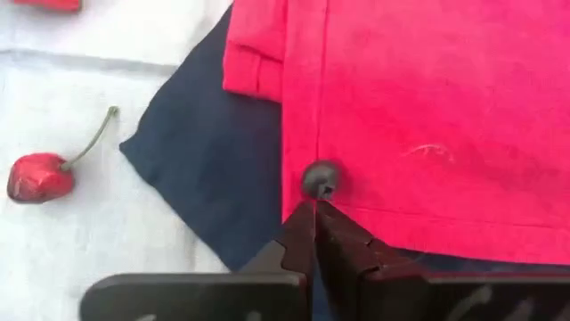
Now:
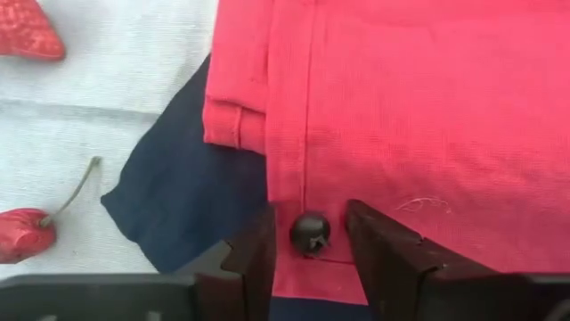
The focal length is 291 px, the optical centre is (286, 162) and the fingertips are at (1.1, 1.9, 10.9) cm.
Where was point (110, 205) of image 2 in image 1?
[129, 152]
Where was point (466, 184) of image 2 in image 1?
[467, 134]
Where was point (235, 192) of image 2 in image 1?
[251, 137]
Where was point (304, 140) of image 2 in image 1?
[319, 89]
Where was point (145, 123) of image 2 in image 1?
[162, 75]
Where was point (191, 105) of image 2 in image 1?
[209, 56]
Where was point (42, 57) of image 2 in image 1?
[59, 7]
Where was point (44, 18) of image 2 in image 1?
out of view
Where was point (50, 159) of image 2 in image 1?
[67, 108]
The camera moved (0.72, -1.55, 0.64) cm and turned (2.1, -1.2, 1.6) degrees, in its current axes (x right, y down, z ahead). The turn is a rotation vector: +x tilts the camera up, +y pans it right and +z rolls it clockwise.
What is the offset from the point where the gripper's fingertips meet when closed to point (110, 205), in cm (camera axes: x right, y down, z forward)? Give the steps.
Same point in image 1: (129, 152)
Lens distortion: small
Corrected for the turn = (129, 152) rotated by (-2.1, 1.2, -1.6) degrees = (137, 167)
Disparity in y = 167 − 205 = -38 px
Pixels from centre = 167 − 162 = 5 px
Depth = (focal length × move down − pixels from centre × move ahead) ÷ disparity = (291 × (-1.55) − 5 × 0.64) ÷ (-38) = (-451.05 − 3.2) ÷ (-38) = -454.25 ÷ (-38) = 12.0 cm
Right of the camera = (x − centre x) × depth ÷ focal length = (110 − 286) × 12.0 ÷ 291 = -7.3 cm
Down from the camera = (y − centre y) × depth ÷ focal length = (205 − 162) × 12.0 ÷ 291 = 1.8 cm
From the fingertips = (right, down, depth) − fingertips = (-7.3, 1.8, 12.0) − (1.1, 1.9, 10.9) = (-8.4, -0.1, 1.1) cm
Is that point where the fingertips would close? no
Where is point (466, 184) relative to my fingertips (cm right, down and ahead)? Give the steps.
Same point in image 1: (467, 134)
Lens distortion: small
Corrected for the turn = (467, 134) rotated by (-2.1, 1.2, -1.6) degrees = (474, 139)
Disparity in y = 139 − 184 = -45 px
Pixels from centre = 139 − 162 = -23 px
Depth = (focal length × move down − pixels from centre × move ahead) ÷ disparity = (291 × (-1.55) − (-23) × 0.64) ÷ (-45) = (-451.05 − (-14.72)) ÷ (-45) = -436.33 ÷ (-45) = 9.7 cm
Right of the camera = (x − centre x) × depth ÷ focal length = (466 − 286) × 9.7 ÷ 291 = 6.0 cm
Down from the camera = (y − centre y) × depth ÷ focal length = (184 − 162) × 9.7 ÷ 291 = 0.7 cm
From the fingertips = (right, down, depth) − fingertips = (6.0, 0.7, 9.7) − (1.1, 1.9, 10.9) = (4.9, -1.2, -1.2) cm
Is that point where the fingertips would close? maybe
